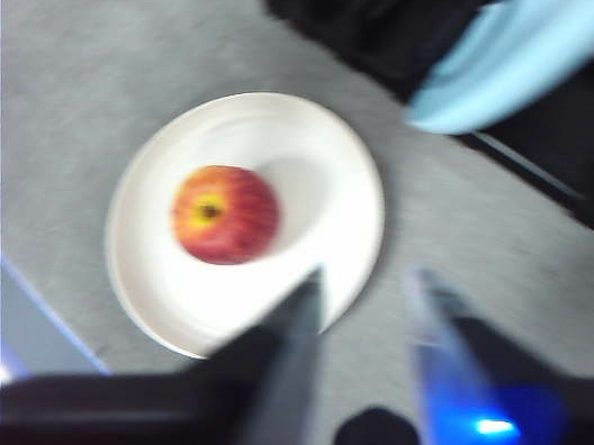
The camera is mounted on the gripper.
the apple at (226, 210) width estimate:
7.0 cm
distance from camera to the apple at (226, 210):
32.9 cm
